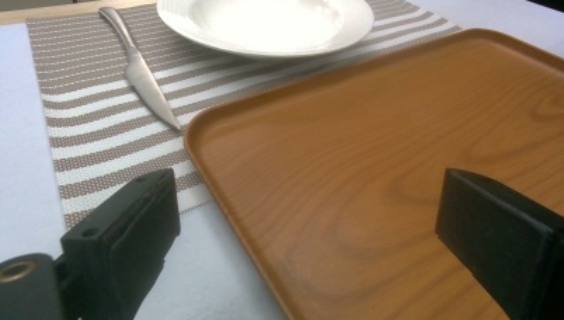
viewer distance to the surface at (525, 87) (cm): 29.6
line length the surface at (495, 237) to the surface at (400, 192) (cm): 11.9
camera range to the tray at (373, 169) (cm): 20.3
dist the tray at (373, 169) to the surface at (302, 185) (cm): 5.2
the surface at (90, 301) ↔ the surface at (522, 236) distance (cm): 9.2
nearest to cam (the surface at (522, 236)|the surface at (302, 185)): surface at (522, 236)
